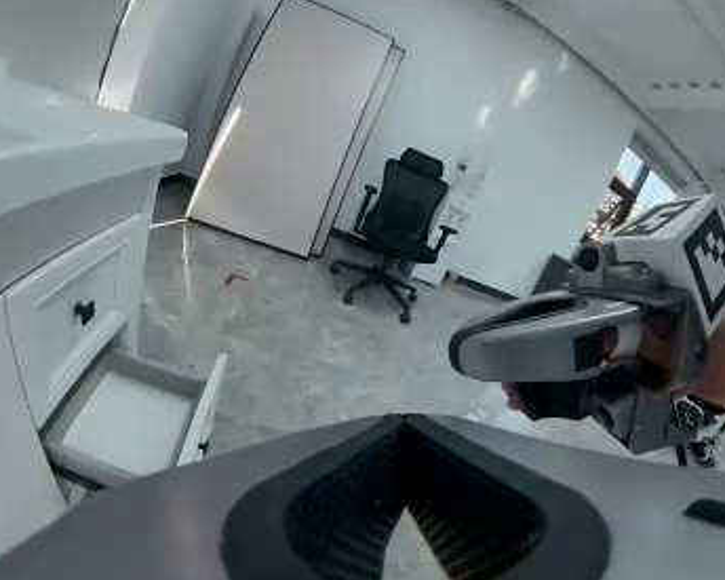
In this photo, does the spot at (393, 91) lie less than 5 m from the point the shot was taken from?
Yes
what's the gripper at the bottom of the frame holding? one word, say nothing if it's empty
Nothing
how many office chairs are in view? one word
One
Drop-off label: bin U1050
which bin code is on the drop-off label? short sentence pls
The drop-off label says bin U1050.
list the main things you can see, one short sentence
There's a white cabinet with drawers, a black office chair, large white panels against the wall, a window and a second gripper with a black and white marker.
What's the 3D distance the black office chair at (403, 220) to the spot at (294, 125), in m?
1.10
